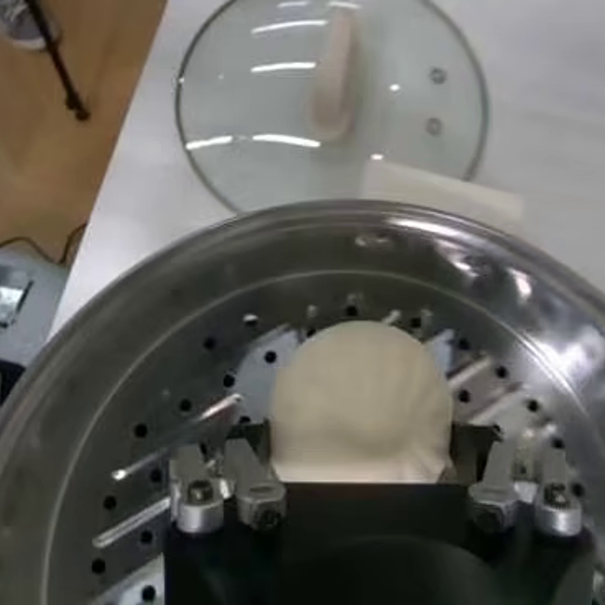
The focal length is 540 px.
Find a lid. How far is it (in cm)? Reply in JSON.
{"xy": [420, 83], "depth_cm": 50.3}
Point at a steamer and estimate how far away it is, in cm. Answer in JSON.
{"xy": [592, 411], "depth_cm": 23.7}
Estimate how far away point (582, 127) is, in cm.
49.9
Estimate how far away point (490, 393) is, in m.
0.275
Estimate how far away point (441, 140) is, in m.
0.489
